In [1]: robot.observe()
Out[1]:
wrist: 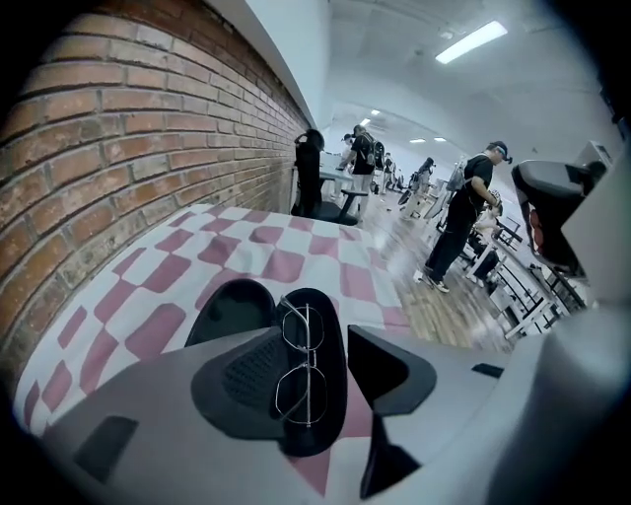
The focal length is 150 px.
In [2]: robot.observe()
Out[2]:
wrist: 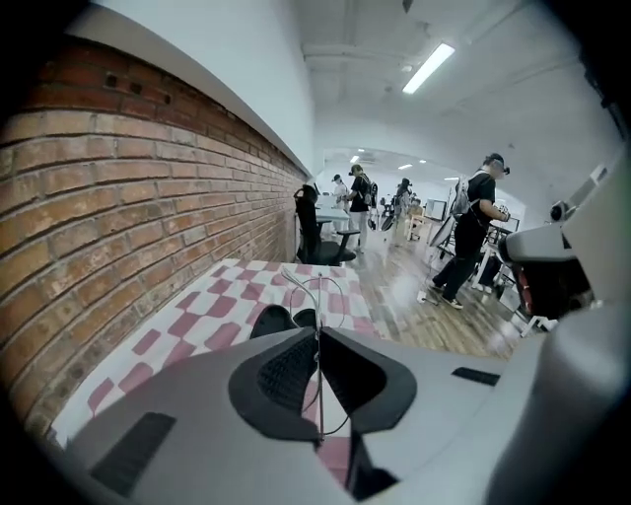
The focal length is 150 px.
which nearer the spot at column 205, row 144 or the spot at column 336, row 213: spot at column 205, row 144
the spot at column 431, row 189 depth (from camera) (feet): 12.0
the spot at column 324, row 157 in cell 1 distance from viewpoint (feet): 8.9
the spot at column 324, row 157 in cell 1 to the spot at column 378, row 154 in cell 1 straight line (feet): 4.0
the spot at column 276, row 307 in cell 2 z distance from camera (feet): 1.1
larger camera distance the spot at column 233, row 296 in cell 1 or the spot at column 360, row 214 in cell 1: spot at column 360, row 214 in cell 1
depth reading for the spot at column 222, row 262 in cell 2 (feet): 1.9
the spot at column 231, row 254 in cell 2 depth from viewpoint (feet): 2.3
